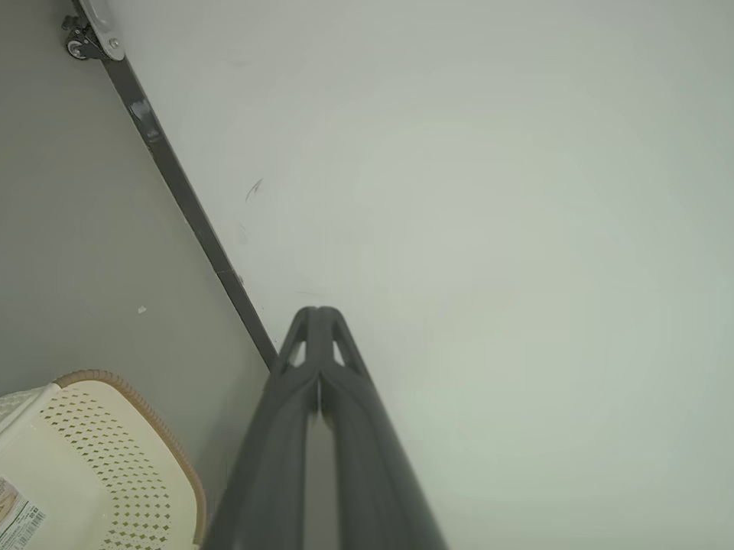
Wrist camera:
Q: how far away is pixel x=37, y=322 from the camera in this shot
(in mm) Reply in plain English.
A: In this image, the depth of pixel x=37, y=322 is roughly 420 mm.
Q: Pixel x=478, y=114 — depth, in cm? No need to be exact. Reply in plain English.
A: The camera is separated from pixel x=478, y=114 by 61 cm.
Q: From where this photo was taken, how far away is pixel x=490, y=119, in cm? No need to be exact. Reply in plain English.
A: The depth of pixel x=490, y=119 is 61 cm.
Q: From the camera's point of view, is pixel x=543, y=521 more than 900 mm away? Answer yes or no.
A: yes
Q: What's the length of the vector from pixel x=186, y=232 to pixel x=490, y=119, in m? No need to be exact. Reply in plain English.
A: From pixel x=186, y=232 to pixel x=490, y=119 it is 0.60 m.
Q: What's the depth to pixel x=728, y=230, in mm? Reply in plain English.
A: From the lens, pixel x=728, y=230 is about 684 mm away.
